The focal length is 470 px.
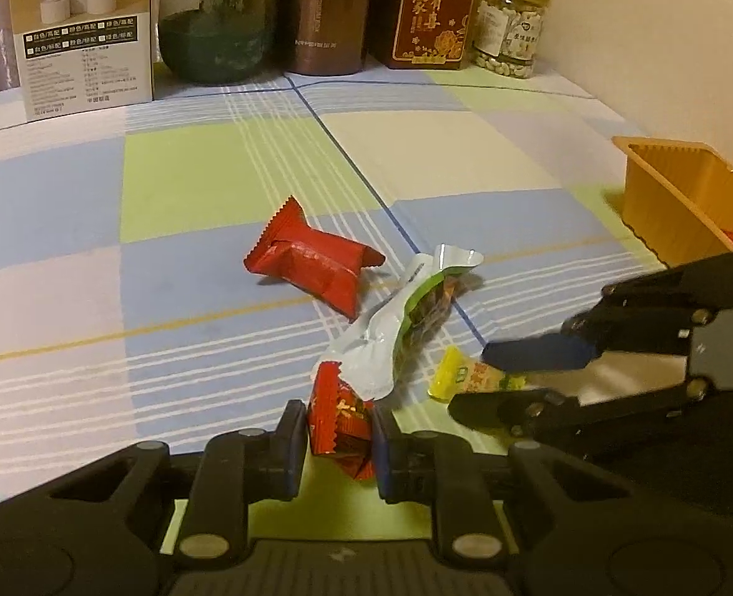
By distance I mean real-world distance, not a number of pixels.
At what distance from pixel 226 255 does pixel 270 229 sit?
0.116 ft

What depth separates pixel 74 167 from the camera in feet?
0.974

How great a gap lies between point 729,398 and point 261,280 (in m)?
0.225

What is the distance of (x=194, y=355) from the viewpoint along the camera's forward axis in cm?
20.8

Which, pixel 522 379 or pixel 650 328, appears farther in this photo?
pixel 522 379

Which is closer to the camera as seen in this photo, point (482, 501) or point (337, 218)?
point (482, 501)

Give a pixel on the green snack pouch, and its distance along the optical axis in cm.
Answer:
[404,323], 19.5 cm

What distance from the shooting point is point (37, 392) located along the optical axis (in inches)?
6.88

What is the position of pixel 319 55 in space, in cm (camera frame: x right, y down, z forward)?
(-4.8, -26.2, 45.7)

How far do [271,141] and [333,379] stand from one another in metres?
0.269

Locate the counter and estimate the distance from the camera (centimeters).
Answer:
(42,230), 24.7 centimeters

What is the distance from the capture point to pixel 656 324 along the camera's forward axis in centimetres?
16.6

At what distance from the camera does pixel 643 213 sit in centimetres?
32.8

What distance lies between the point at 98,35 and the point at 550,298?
1.387 feet

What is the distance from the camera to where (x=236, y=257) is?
258 millimetres

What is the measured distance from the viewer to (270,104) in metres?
0.409

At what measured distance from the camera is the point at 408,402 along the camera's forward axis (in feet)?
0.693

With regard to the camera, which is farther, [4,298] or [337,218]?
[337,218]

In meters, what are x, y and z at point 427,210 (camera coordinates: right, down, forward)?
(0.043, -0.061, 0.320)
